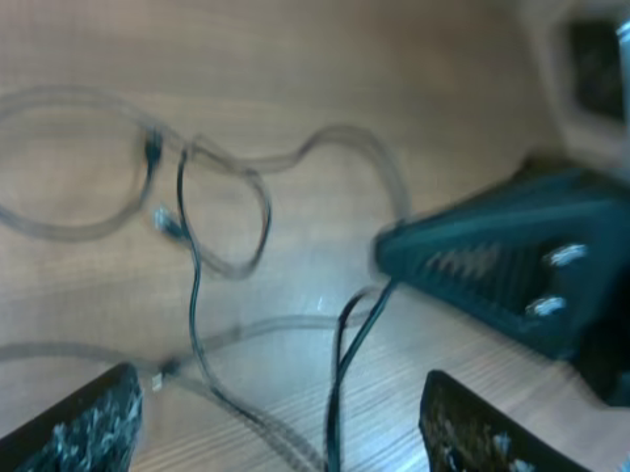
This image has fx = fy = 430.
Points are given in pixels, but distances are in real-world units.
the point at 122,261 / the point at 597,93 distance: 28 centimeters
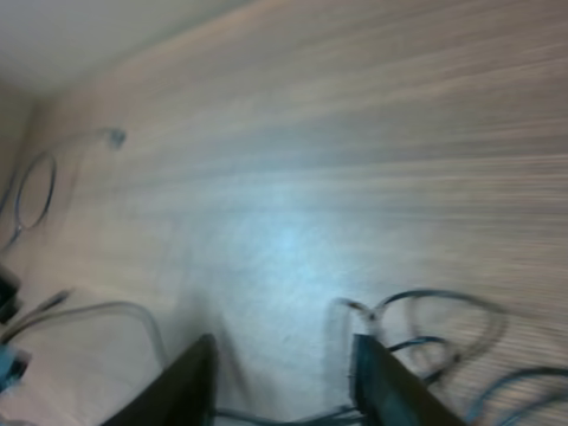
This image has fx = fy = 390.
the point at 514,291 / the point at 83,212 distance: 56 centimeters
